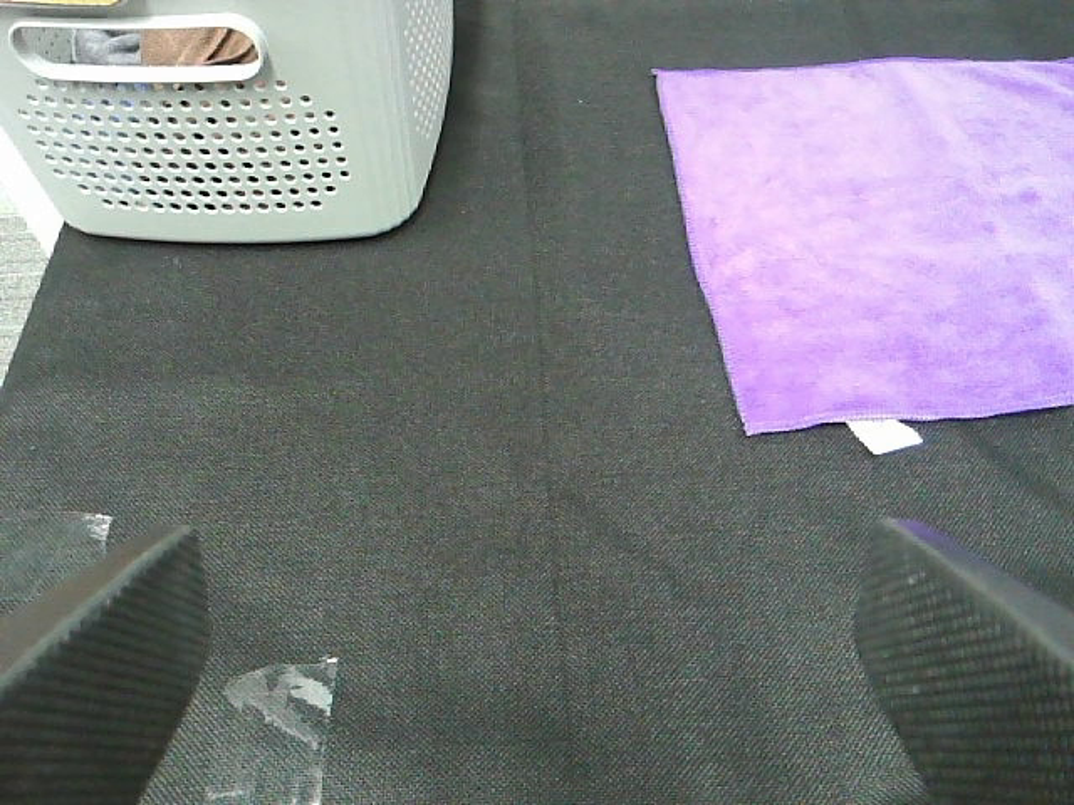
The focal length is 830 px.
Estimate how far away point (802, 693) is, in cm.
35.1
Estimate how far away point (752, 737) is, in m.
0.340
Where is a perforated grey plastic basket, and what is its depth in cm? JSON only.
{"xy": [304, 143], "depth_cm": 46.1}
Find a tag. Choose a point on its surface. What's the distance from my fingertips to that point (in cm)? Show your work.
Where the fingertips would meet: pixel (533, 583), depth ~ 12.1 cm
Tag: pixel (881, 435), depth ~ 43.3 cm
Ahead = object depth - fingertip depth = 43.3 - 12.1 = 31.2 cm
Right of the fingertips ~ 18.1 cm
Down from the fingertips ~ 0.4 cm
Distance = sqrt(ahead**2 + right**2 + down**2) = sqrt(31.2**2 + 18.1**2 + 0.4**2) = 36.1 cm
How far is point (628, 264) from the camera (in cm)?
51.5
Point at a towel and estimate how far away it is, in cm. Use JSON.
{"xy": [878, 208], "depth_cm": 53.9}
